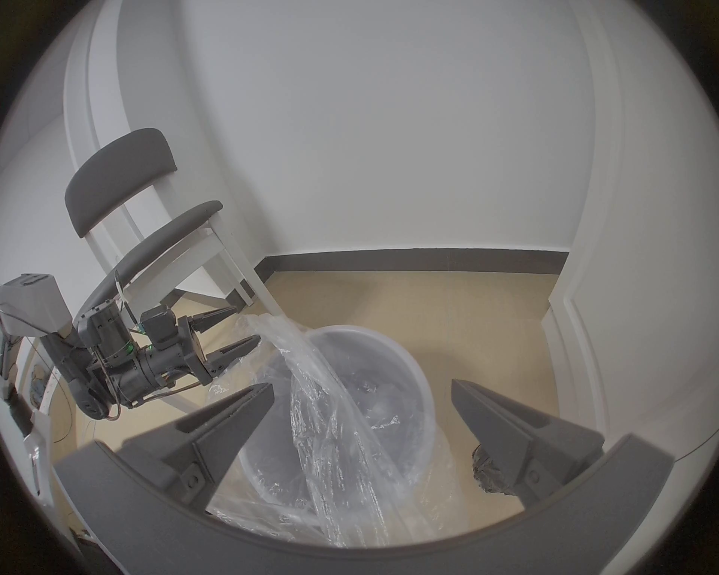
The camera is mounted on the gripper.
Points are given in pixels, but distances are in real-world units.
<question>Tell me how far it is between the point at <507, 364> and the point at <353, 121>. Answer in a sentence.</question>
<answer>The distance separating the point at <507, 364> and the point at <353, 121> is roughly 27.4in.</answer>
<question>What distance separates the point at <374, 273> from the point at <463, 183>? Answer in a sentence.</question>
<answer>The vector from the point at <374, 273> to the point at <463, 183> has a length of 16.6in.</answer>
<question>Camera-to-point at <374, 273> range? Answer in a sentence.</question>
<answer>The z-distance from the camera to the point at <374, 273> is 28.4in.</answer>
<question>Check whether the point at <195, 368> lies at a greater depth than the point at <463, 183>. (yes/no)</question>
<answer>no</answer>
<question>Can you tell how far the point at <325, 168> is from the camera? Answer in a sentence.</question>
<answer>The distance from the camera to the point at <325, 168> is 20.1in.</answer>
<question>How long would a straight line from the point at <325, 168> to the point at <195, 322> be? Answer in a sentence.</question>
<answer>The point at <325, 168> and the point at <195, 322> sit about 20.2in from each other.</answer>
